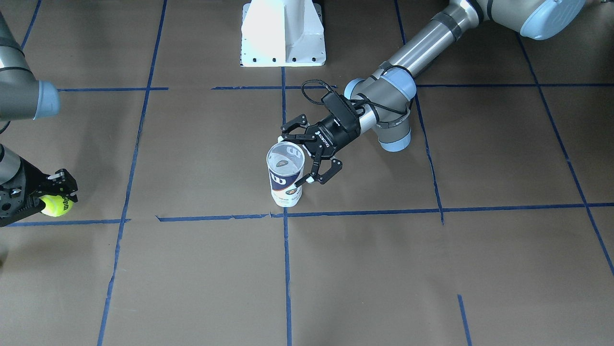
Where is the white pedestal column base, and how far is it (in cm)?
(275, 33), 99.8 cm
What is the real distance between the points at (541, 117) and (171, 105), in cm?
109.8
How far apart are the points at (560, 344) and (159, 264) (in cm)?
93.4
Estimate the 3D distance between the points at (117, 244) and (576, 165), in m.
1.238
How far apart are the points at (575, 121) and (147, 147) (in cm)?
124.8
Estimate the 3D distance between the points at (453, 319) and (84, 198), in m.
0.928
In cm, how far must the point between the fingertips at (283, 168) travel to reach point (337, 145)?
12.1
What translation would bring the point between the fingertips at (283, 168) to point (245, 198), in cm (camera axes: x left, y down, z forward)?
10.9, 7.3, 16.0
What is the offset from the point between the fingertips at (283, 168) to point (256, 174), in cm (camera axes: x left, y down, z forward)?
8.6, 1.2, 18.9
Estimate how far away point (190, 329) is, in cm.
72.2
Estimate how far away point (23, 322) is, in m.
0.712
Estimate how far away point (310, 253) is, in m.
0.802
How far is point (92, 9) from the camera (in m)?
1.081
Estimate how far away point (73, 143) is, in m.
0.890
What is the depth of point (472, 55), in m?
1.082
